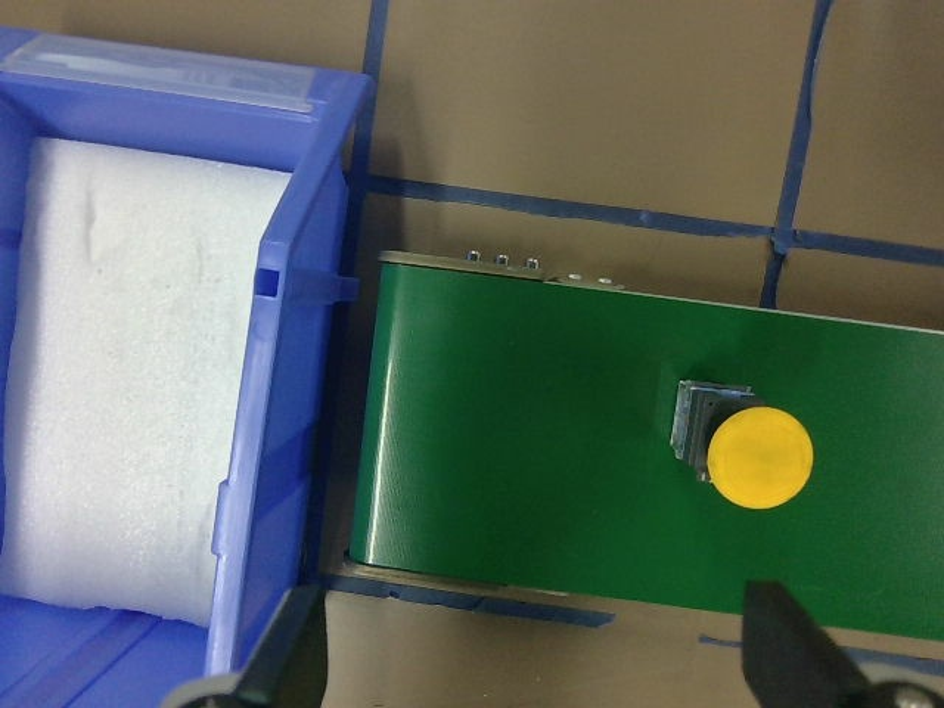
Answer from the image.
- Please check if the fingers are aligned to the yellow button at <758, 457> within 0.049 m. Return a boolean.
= False
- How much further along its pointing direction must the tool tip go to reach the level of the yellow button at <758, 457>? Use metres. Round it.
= 0.10
